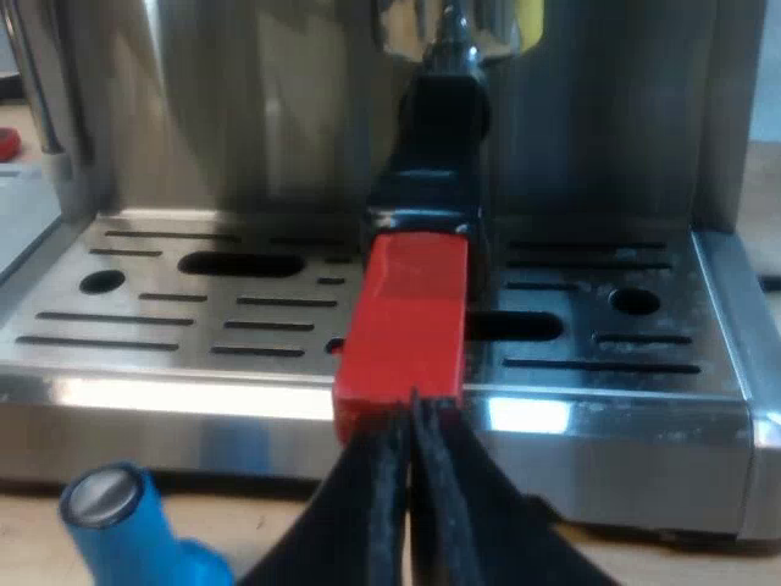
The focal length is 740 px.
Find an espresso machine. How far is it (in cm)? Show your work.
Location: (221, 139)
Opposite edges: (15, 270), (751, 270)
Apparent size = 751 − 15 = 736 px
Real size ≈ 31.9 cm
Depth = focal length × real size ÷ apparent size = 740 × 31.9 ÷ 736 = 32.1 cm
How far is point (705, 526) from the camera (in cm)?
24.9
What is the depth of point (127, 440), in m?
0.273
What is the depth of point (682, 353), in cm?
26.2
